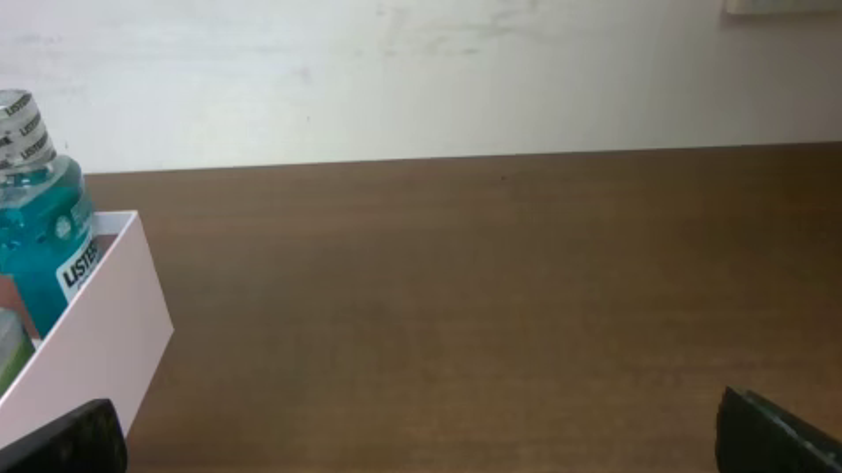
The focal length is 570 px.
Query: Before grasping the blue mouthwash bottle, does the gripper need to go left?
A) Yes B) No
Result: A) Yes
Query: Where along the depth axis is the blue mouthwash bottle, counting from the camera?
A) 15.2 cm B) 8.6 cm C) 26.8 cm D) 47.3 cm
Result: C) 26.8 cm
